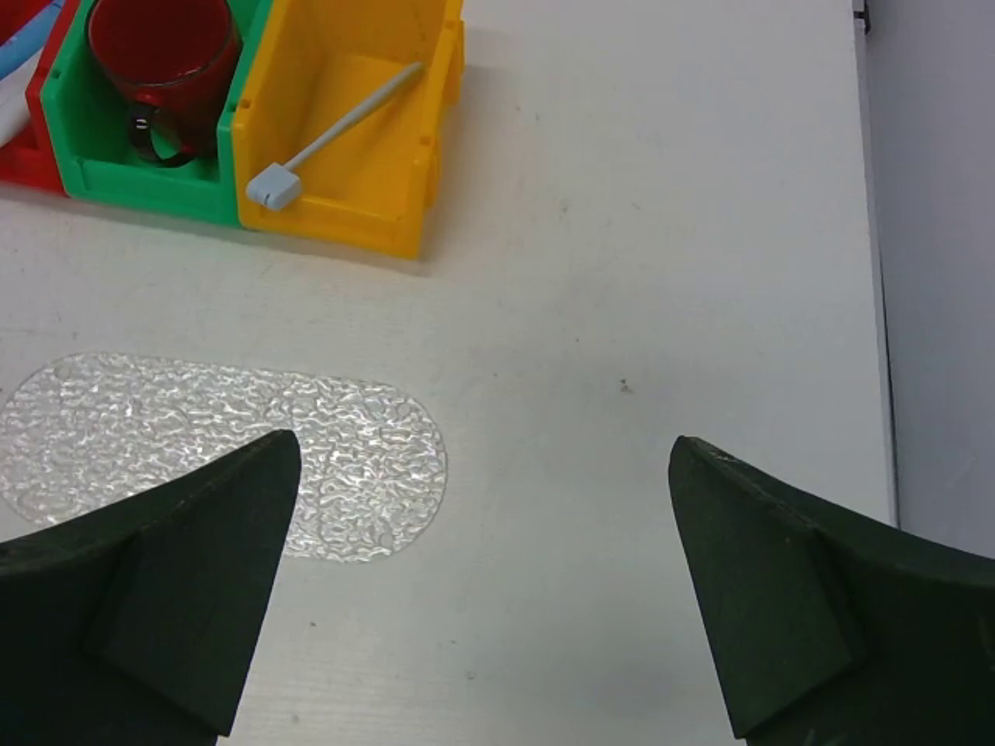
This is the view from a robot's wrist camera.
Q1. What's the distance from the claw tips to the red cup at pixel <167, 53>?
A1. Approximately 14.6 inches

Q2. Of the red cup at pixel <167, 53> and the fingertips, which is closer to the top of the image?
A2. The red cup at pixel <167, 53>

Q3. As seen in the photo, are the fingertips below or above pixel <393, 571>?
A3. Above

